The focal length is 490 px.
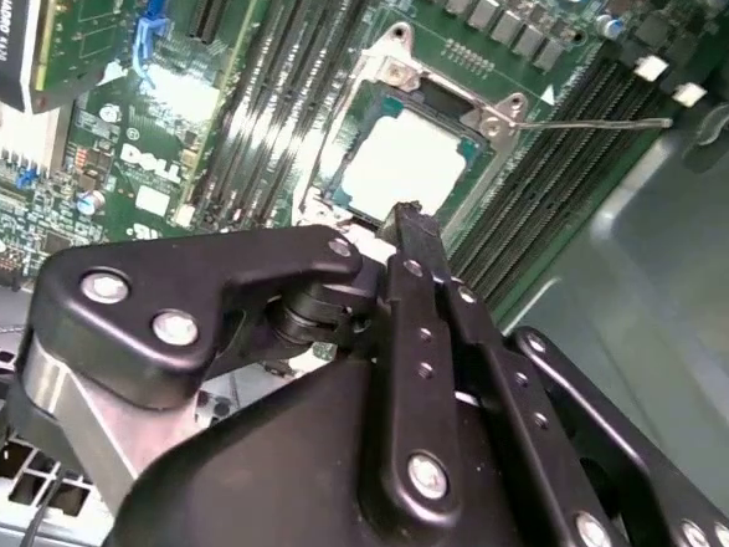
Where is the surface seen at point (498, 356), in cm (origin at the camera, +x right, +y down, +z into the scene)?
(2.8, 1.7, 10.2)

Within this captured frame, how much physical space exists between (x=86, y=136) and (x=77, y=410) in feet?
0.586

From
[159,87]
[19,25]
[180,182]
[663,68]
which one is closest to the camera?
[19,25]

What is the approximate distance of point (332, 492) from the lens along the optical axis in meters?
0.064

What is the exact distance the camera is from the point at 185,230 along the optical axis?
237 millimetres

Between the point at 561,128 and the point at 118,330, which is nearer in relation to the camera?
the point at 118,330

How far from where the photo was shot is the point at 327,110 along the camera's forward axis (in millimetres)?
202

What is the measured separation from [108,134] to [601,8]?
20.6 centimetres

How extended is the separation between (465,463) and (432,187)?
0.492 ft

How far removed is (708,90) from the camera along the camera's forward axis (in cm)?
19.7

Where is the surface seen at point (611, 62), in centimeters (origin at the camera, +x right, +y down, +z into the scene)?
(9.8, -8.3, 19.0)

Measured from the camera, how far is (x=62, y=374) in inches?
2.82

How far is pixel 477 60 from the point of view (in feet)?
0.630

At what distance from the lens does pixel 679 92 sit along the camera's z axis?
0.181 meters

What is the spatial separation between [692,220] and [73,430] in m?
0.205

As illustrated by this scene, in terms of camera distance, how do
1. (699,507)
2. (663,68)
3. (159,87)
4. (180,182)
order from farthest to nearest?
1. (180,182)
2. (159,87)
3. (663,68)
4. (699,507)

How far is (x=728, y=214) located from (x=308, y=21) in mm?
168

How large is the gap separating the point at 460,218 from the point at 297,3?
0.113 metres

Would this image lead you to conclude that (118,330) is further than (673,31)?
No

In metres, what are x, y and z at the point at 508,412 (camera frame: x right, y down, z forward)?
(0.026, 0.025, 0.087)

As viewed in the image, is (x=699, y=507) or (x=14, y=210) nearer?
(x=699, y=507)

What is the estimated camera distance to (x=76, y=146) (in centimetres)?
21.3

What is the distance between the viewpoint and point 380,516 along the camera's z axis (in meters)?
0.061
